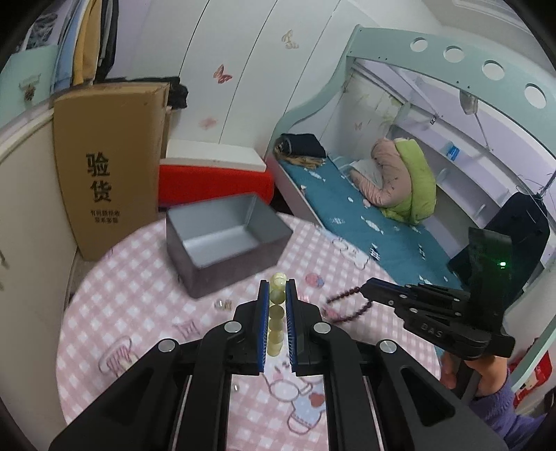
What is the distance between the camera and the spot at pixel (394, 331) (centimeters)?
29 centimeters

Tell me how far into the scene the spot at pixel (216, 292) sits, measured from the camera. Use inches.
10 inches

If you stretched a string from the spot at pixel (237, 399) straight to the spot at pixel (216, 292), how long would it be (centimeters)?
13 centimeters

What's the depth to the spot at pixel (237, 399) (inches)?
7 inches

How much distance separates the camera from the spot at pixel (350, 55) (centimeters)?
111 centimeters

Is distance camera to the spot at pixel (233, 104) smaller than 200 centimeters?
yep

